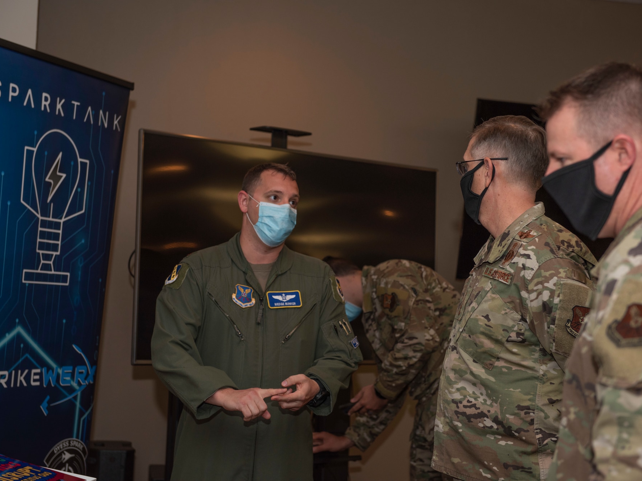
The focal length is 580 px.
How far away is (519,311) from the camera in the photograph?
1575mm

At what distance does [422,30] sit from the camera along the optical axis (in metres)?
4.03

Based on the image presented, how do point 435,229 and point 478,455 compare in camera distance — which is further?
point 435,229

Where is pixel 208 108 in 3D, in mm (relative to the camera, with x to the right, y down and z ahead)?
(-675, -793, 3508)

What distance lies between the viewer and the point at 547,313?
150cm

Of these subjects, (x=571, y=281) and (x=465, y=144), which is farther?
(x=465, y=144)

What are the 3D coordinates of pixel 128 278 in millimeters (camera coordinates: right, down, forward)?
(-1082, 215, 3296)

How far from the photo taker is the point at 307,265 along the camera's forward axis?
7.80ft

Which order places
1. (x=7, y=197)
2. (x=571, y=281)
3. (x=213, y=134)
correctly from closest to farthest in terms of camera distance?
(x=571, y=281) < (x=7, y=197) < (x=213, y=134)

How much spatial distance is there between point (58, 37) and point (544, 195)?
10.0 feet

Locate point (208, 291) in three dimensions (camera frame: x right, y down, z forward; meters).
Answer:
(-0.41, 0.19, 2.16)

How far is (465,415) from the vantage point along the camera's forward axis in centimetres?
162

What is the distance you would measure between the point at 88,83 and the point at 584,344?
238cm

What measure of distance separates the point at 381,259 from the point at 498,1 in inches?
84.5

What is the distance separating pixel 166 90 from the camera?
3413mm

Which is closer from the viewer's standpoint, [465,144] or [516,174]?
[516,174]

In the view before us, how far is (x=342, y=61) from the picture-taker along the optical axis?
3837mm

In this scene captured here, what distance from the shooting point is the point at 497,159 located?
1.76 meters

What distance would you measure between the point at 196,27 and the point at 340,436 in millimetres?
2486

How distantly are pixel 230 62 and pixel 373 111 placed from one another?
1.00 metres

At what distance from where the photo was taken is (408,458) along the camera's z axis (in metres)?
3.95

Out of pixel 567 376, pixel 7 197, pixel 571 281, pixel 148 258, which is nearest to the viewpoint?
pixel 567 376

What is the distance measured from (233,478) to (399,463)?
2165 mm
